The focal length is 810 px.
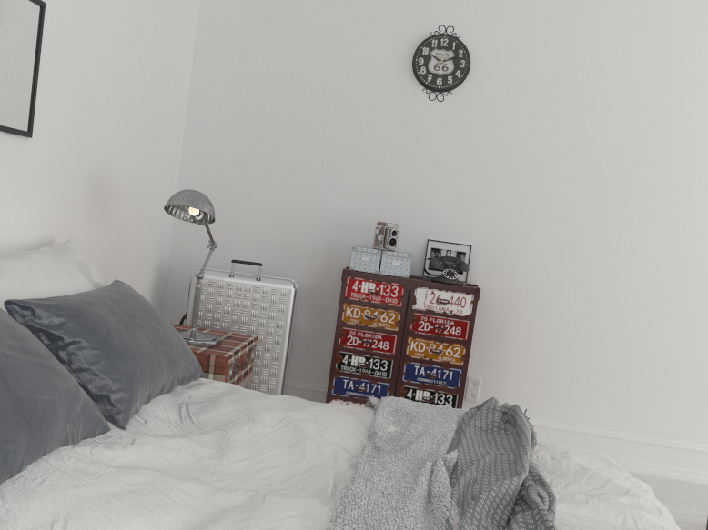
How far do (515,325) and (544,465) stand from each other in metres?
2.09

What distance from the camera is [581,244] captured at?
15.1 ft

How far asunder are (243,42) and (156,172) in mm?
961

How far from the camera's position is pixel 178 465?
209 cm

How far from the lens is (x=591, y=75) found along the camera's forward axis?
15.0ft

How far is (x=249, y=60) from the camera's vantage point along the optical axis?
15.5ft

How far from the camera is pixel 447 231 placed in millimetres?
4668

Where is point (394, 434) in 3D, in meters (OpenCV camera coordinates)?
(0.13, 0.54, 2.58)

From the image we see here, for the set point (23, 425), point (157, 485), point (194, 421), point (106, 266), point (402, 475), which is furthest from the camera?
point (106, 266)

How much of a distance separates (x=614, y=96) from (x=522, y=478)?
3.02 m

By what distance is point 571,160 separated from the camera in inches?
181

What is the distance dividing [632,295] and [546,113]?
1.13 metres

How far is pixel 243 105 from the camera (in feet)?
15.5

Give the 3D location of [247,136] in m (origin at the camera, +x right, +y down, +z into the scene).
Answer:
(-0.63, -0.75, 4.74)

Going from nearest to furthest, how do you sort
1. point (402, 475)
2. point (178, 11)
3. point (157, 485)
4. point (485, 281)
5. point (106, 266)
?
point (157, 485), point (402, 475), point (106, 266), point (178, 11), point (485, 281)

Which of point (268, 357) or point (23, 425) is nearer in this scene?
point (23, 425)

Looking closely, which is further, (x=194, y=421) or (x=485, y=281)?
(x=485, y=281)

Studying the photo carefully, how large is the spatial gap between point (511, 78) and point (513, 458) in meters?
2.72

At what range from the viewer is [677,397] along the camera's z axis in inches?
182

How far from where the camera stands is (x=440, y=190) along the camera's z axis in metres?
4.66

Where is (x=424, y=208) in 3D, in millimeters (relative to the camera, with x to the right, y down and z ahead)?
(405, -325, 4674)

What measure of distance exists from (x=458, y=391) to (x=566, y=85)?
181 cm
